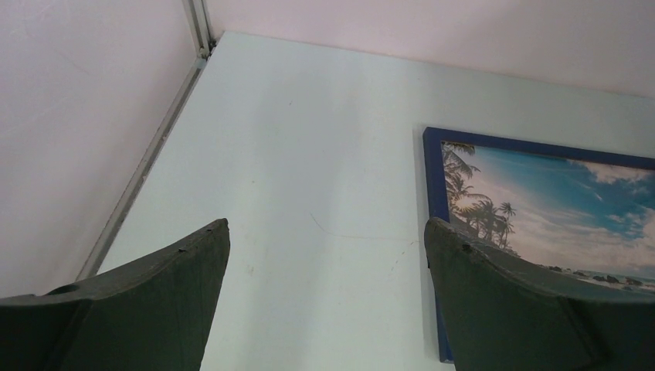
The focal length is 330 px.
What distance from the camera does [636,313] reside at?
0.047m

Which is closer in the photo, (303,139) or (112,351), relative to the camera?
(112,351)

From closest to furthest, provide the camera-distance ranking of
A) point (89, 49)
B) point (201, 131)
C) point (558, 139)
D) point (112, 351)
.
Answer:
1. point (112, 351)
2. point (89, 49)
3. point (201, 131)
4. point (558, 139)

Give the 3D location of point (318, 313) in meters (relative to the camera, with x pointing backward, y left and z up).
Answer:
(-0.375, 0.013, -0.144)

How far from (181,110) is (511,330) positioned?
1.826 feet

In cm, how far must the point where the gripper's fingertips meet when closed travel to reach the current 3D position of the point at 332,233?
28.5

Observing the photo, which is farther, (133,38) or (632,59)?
(632,59)

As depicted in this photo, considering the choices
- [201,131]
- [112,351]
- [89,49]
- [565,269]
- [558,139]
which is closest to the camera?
[112,351]

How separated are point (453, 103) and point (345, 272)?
371 millimetres

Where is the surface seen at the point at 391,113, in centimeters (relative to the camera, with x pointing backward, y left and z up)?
(-56.3, -10.4, 12.3)

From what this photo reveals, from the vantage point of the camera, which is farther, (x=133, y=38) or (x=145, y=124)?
(x=145, y=124)

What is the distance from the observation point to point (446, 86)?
61.6cm

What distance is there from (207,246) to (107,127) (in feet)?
1.347

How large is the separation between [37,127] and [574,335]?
0.444 m

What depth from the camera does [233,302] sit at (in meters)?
0.373

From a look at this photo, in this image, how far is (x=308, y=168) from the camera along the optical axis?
48.5 cm

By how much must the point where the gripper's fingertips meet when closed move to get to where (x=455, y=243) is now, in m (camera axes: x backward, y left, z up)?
(0.035, -0.045, -0.001)

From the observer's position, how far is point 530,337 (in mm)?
71

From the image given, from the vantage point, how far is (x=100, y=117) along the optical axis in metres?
0.417

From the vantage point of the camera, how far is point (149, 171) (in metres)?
0.458

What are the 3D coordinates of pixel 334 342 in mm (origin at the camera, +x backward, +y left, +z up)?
(-359, -4, -170)

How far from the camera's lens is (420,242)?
1.425 ft

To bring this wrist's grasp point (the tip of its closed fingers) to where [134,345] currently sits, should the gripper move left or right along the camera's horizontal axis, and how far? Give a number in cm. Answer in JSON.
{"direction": "left", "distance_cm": 4.4}

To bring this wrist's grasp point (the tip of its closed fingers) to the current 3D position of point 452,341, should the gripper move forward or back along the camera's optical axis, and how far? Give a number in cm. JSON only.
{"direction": "back", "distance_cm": 3.2}

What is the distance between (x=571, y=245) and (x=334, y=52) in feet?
1.655

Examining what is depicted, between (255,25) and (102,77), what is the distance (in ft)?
1.038

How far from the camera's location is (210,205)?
43.8 centimetres
